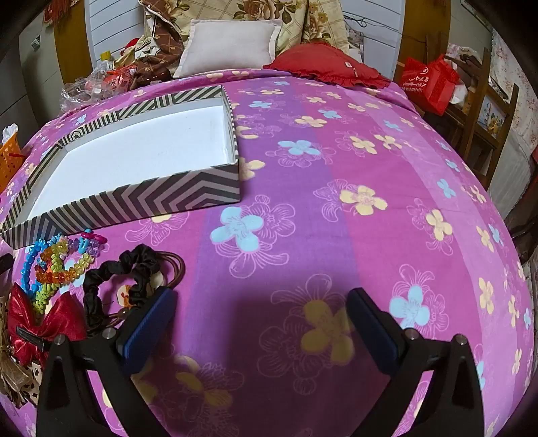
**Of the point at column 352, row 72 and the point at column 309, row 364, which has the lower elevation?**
The point at column 309, row 364

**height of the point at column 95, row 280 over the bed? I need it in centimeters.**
1.8 cm

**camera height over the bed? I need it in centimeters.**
11.3 cm

